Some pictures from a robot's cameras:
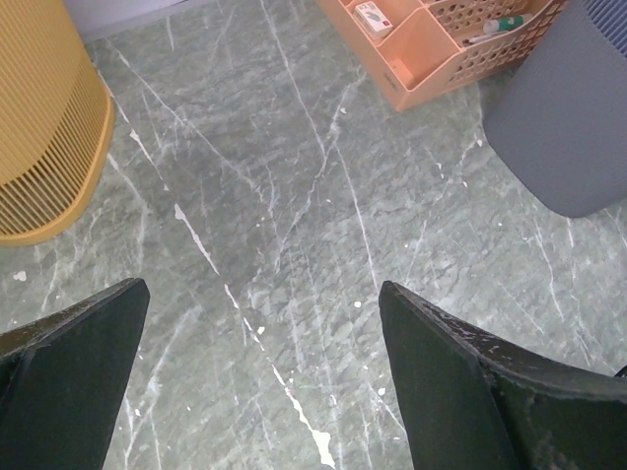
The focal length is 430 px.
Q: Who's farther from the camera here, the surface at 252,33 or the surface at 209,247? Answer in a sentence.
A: The surface at 252,33 is farther.
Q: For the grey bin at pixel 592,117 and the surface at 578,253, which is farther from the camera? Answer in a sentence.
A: I think the surface at 578,253.
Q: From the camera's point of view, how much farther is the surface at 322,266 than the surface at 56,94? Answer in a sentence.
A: The surface at 322,266 is farther by 4.7 in.
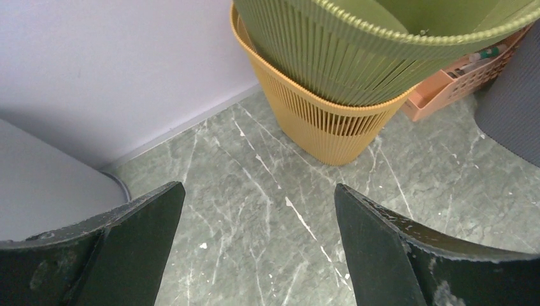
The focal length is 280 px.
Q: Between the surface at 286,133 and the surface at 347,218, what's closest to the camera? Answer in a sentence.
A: That's the surface at 347,218.
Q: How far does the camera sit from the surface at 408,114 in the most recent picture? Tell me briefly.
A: About 23.4 in from the camera.
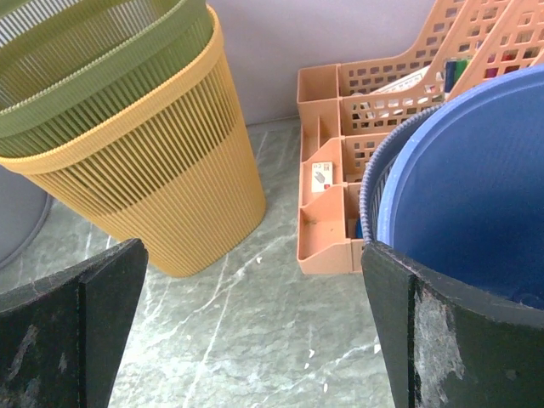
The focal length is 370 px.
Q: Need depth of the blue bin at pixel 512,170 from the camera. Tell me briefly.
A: 10.5 in from the camera.
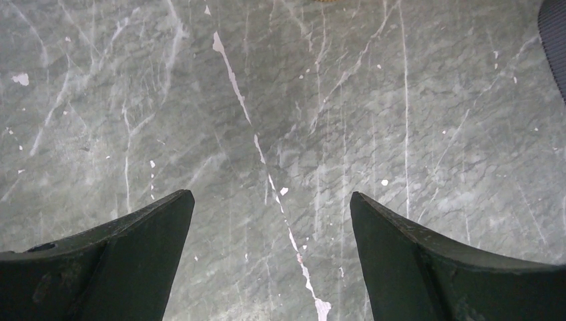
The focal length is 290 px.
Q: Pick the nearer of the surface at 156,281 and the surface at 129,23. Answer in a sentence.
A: It's the surface at 156,281.
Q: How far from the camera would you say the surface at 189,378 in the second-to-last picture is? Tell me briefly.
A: Roughly 18.2 in from the viewpoint.
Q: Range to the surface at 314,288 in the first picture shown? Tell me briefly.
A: Roughly 19.0 in from the viewpoint.
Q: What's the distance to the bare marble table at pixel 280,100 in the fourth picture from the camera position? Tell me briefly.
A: 11.8 in or so.
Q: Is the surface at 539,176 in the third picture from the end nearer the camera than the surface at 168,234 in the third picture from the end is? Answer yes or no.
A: no
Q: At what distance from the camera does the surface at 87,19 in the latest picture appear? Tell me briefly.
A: About 10.7 in from the camera.
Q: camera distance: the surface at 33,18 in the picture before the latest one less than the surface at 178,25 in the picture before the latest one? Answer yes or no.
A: no
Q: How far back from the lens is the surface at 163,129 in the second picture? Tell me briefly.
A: 25.4 in or so.
